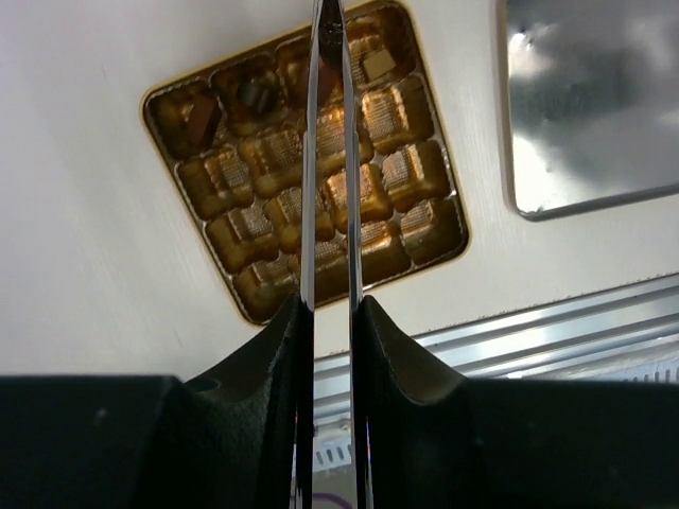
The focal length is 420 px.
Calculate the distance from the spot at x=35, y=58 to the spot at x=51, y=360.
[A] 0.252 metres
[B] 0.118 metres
[A] 0.252 metres
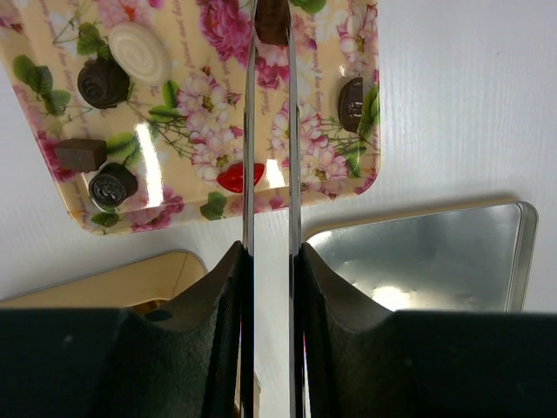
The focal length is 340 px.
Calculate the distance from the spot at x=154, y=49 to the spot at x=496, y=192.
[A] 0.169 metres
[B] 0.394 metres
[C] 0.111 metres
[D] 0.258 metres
[D] 0.258 metres
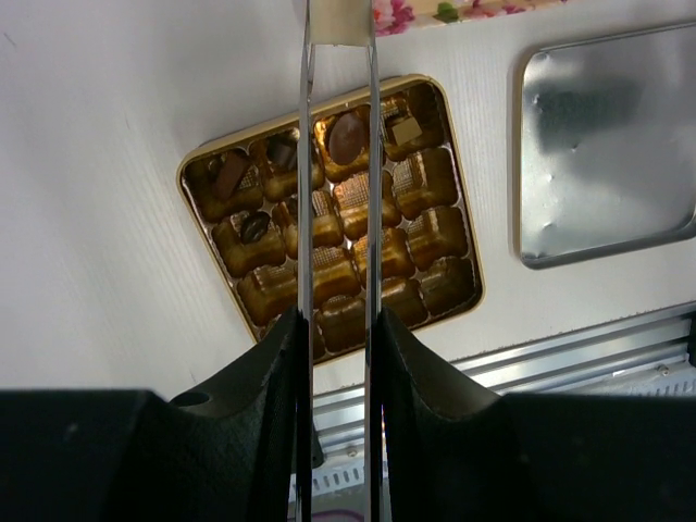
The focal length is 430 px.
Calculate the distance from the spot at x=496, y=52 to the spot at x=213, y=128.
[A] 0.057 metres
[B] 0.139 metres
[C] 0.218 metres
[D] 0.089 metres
[C] 0.218 metres
